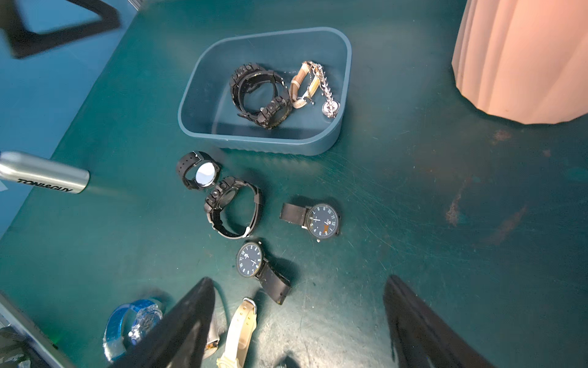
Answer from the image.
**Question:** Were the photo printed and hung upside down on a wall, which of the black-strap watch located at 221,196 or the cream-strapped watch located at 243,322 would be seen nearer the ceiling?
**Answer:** The cream-strapped watch.

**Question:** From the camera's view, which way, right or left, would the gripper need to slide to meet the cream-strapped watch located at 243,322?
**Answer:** Left.

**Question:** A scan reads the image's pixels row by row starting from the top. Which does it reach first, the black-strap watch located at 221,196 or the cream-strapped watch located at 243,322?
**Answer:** The black-strap watch.

